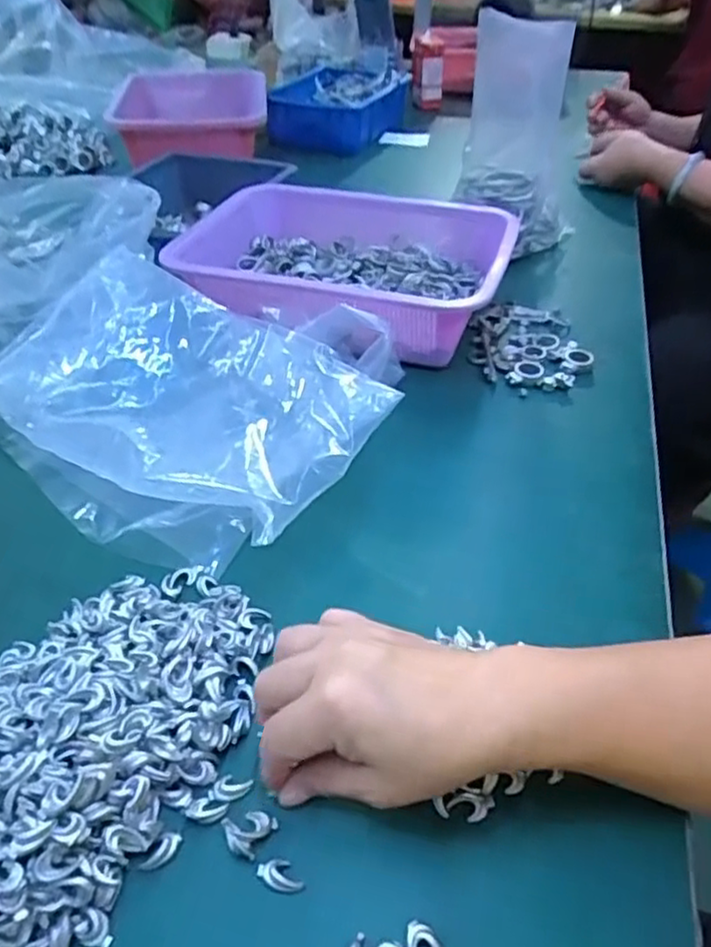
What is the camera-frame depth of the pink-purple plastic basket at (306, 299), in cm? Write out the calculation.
Edge pixels: (206, 215), (492, 300)
True span across the view ≈ 28.6 cm
Span in the image = √((492 − 206)² + (300 − 215)²) = 298 px
Focal length ≈ 680 px
Depth = focal length × true span / span in the image = 680 × 28.6 / 298 = 65.3 cm
